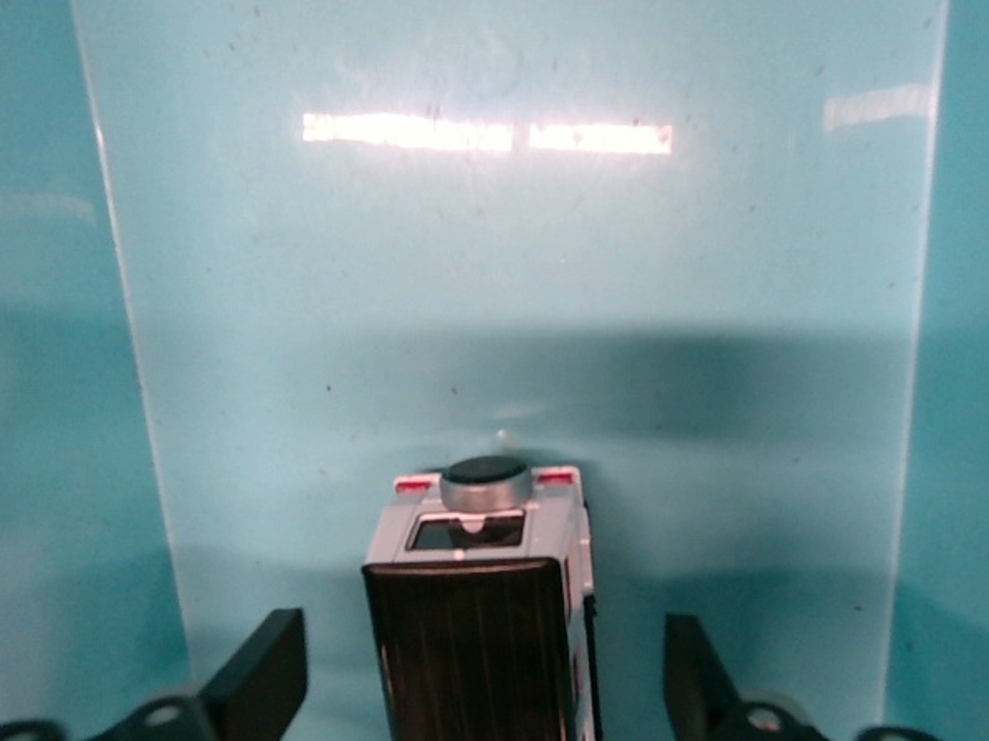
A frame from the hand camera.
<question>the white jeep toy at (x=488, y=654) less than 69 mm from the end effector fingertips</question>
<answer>Yes</answer>
